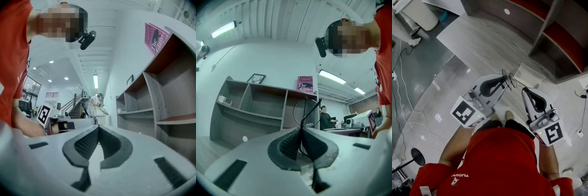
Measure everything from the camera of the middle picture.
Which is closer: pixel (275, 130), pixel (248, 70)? Pixel (275, 130), by the look of it.
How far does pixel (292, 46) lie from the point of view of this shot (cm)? Estimated at 100.3 centimeters.
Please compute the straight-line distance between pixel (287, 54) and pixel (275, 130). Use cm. Roughly 107.8 centimeters.
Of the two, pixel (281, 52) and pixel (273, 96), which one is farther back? Pixel (281, 52), I'd say.
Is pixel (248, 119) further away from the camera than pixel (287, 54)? no
